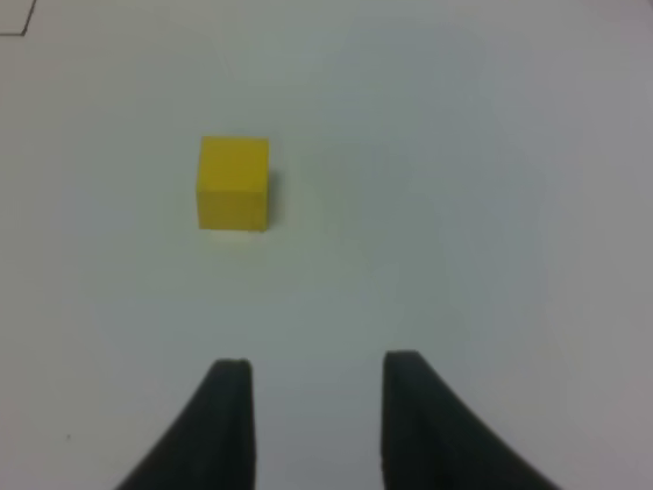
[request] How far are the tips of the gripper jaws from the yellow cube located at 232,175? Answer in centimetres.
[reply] 28.3 cm in a straight line.
